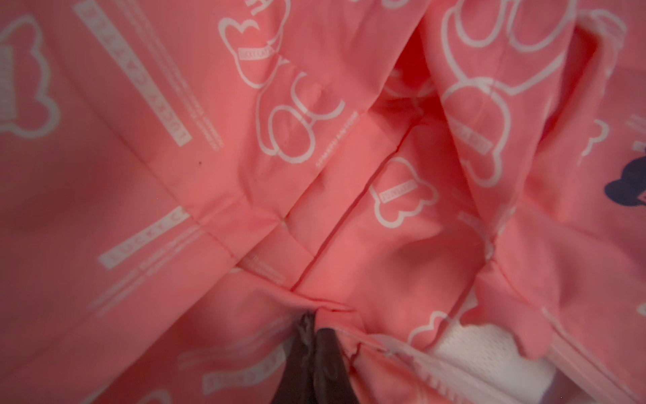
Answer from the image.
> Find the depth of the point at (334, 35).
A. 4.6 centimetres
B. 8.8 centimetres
B. 8.8 centimetres
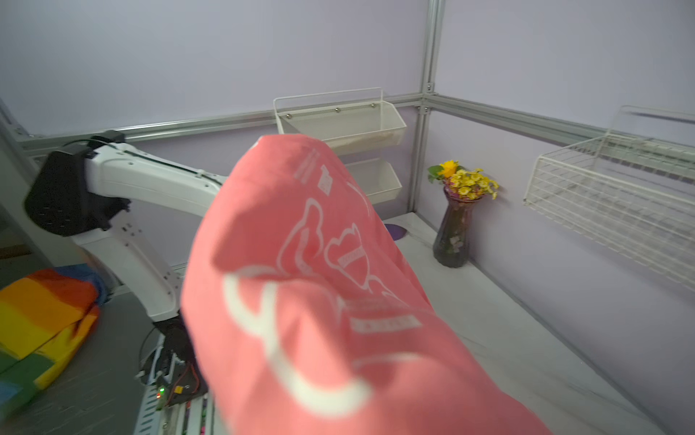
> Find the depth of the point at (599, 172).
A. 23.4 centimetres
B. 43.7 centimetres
B. 43.7 centimetres
